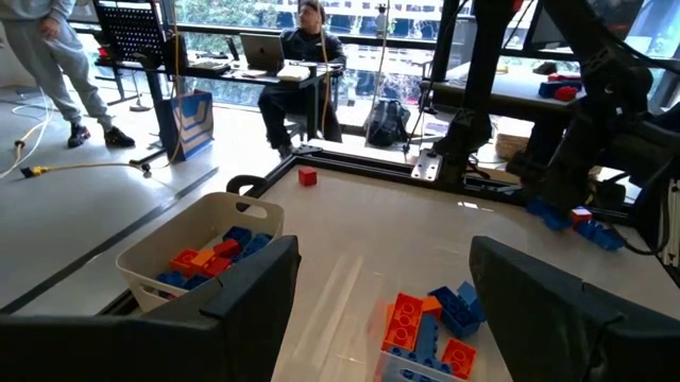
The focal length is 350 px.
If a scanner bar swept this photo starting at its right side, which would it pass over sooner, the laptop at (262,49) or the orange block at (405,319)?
The orange block

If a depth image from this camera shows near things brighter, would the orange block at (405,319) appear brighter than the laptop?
Yes

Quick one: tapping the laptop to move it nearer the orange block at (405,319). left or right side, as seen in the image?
Left

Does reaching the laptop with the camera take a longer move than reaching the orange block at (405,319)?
Yes

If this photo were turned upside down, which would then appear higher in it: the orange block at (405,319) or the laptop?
The orange block

